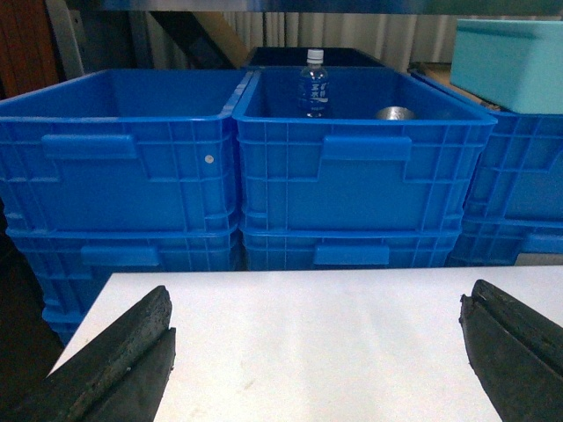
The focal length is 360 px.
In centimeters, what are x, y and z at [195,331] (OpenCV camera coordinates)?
(-10.9, 13.0, 41.0)

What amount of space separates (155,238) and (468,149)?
16.70 inches

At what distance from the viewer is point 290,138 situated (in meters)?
0.423

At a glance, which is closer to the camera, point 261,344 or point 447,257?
point 261,344

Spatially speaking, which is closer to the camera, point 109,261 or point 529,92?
point 529,92

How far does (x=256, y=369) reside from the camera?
0.367 metres

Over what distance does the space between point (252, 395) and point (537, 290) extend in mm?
396

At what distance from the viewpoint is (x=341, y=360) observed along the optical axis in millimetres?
379

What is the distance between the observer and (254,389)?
347 mm

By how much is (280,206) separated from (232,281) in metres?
0.121

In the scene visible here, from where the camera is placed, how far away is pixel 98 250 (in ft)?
1.586

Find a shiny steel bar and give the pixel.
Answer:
(352, 4)

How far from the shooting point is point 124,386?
0.264 ft

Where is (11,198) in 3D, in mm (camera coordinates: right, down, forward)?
(-361, -28, 457)

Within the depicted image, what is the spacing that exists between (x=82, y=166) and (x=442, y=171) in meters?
0.450

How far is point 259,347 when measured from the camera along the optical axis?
39.3 cm

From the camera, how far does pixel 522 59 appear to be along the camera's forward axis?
16.93 inches

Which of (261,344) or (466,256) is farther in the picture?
(466,256)
